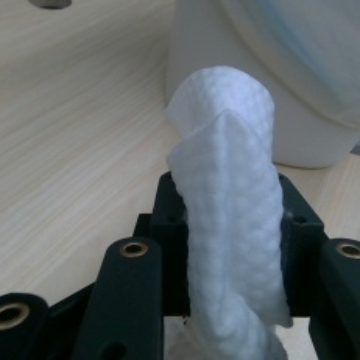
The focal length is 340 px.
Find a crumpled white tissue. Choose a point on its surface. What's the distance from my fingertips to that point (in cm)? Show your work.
Where the fingertips would meet: at (220, 195), depth ~ 11.4 cm
Crumpled white tissue: at (228, 212), depth ~ 7.6 cm
Forward = object depth - fingertip depth = 7.6 - 11.4 = -3.8 cm
Right of the fingertips ~ -0.1 cm
Down from the fingertips ~ 0.1 cm
Distance = sqrt(forward**2 + right**2 + down**2) = sqrt((-3.8)**2 + (-0.1)**2 + 0.1**2) = 3.8 cm
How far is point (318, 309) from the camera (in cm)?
7.5
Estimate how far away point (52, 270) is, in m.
0.197
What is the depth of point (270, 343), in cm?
7.8
